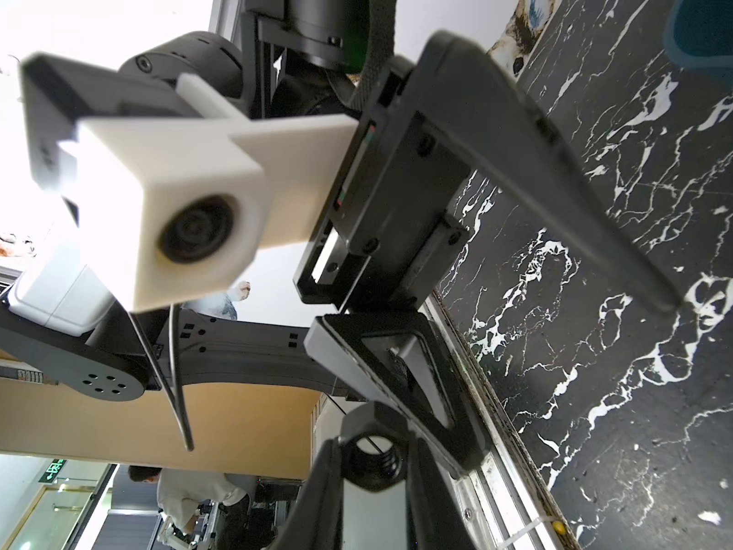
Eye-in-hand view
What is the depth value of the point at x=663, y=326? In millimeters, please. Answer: That's 217 mm.
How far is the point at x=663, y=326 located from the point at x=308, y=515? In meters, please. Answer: It comes to 0.275 m.
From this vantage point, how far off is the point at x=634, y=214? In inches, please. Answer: About 10.1 in from the camera.
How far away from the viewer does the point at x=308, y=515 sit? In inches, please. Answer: Estimated at 2.5 in.
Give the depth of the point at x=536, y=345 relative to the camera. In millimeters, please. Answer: About 307 mm from the camera.
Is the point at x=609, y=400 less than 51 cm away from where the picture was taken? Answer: yes
